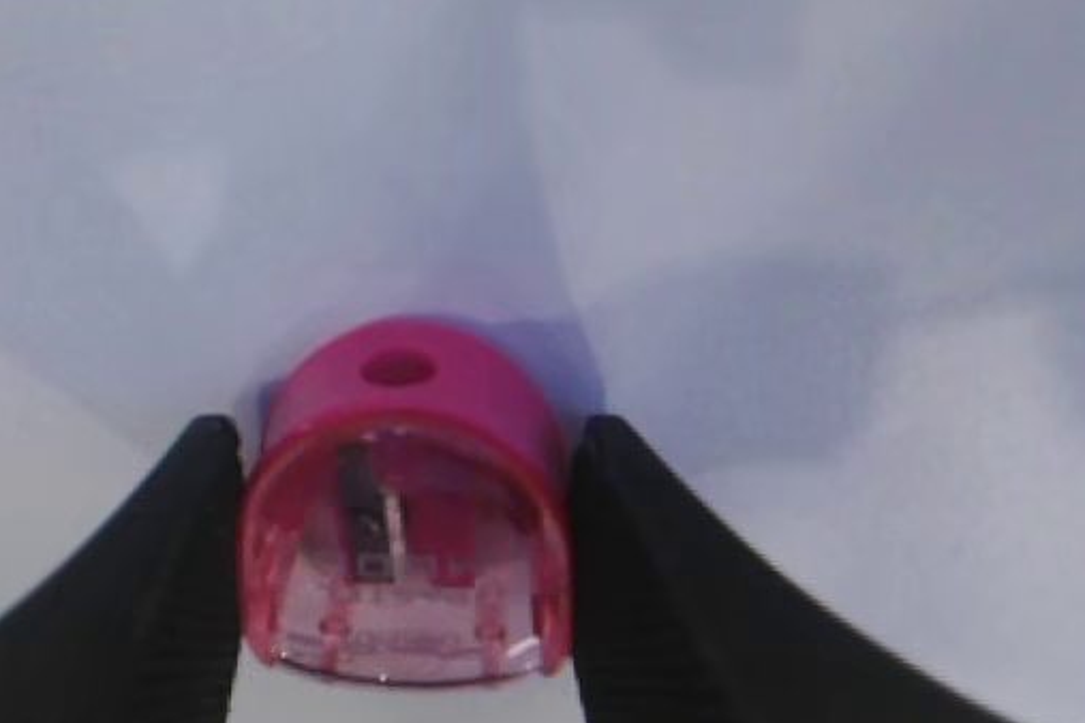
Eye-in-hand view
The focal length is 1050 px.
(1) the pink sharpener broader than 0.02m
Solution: Yes
